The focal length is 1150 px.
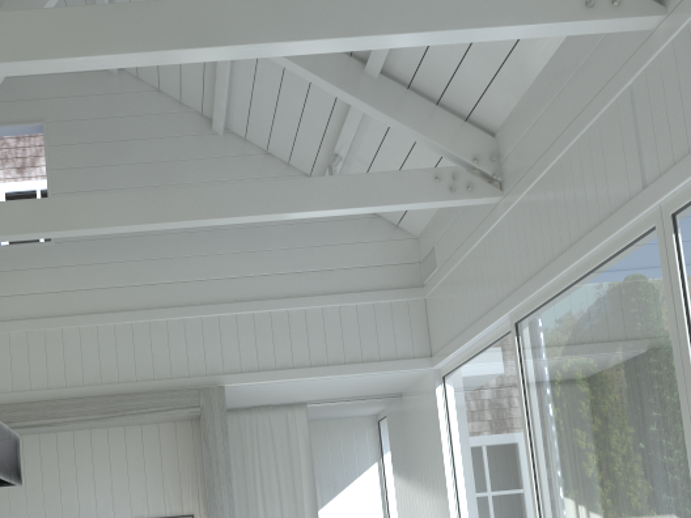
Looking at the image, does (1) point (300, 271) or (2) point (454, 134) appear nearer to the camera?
(2) point (454, 134)

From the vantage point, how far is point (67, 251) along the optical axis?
352 inches

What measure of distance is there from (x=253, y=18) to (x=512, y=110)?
2.56 metres

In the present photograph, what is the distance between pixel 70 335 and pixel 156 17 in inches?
185

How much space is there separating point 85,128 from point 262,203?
2918 millimetres

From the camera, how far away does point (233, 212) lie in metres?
6.81

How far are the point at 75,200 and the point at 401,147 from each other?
2369 millimetres

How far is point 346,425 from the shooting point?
1201 centimetres

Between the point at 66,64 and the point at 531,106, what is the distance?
285cm

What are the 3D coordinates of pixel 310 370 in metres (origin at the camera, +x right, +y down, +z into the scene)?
(-0.27, 0.86, 8.95)

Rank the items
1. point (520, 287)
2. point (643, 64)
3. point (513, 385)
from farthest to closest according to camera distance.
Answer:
point (513, 385)
point (520, 287)
point (643, 64)

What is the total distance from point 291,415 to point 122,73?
3.26 m

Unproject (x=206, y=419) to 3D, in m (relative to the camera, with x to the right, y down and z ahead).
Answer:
(-1.05, 1.21, 8.67)

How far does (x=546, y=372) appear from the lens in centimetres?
655

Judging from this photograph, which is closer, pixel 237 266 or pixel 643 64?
pixel 643 64

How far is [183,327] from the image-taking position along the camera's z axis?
8913 mm

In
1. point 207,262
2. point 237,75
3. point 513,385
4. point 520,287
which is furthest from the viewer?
point 207,262

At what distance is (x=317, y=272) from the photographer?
30.1ft

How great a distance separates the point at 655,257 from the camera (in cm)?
511

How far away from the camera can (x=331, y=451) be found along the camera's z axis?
11.9 metres

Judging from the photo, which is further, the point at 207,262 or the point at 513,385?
the point at 207,262

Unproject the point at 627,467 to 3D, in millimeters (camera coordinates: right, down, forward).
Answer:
(1314, 978, 5479)

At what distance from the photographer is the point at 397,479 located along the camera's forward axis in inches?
426
